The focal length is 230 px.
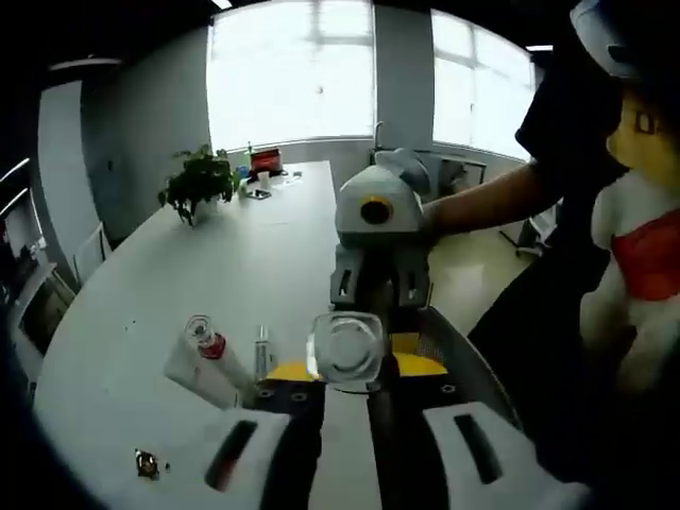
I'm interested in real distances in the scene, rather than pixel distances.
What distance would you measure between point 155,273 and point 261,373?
575 millimetres

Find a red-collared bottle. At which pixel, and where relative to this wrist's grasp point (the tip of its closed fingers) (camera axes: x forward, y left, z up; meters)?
[209,342], offset (0.111, 0.171, -0.064)

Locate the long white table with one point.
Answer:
[266, 243]

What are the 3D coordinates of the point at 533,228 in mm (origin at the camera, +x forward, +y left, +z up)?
(1639, -1916, 250)

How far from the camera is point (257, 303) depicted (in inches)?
18.99

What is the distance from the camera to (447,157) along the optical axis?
75.84 inches

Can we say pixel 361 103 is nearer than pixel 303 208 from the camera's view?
No

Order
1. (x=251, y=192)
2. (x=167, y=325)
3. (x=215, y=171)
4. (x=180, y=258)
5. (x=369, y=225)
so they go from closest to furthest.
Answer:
(x=369, y=225), (x=167, y=325), (x=180, y=258), (x=215, y=171), (x=251, y=192)

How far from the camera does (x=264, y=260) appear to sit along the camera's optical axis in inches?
24.40

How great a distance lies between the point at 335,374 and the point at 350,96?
2.47 m

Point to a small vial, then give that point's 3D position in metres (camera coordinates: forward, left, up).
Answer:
(261, 346), at (0.354, 0.145, -0.165)

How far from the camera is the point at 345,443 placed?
240 millimetres

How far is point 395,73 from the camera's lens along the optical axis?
1.71m

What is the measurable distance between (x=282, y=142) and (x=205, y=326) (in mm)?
2259

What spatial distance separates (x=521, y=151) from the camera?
2210mm

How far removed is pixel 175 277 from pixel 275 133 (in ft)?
6.60

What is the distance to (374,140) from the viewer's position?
2.10m

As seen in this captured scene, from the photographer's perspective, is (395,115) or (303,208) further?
(395,115)

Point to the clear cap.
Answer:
[346, 346]

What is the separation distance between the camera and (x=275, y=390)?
0.07 m

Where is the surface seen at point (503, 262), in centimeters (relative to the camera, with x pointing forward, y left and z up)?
(179.9, -157.0, -9.0)

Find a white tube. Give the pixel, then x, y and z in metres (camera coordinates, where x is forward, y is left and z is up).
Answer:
[190,372], at (0.184, 0.175, -0.135)
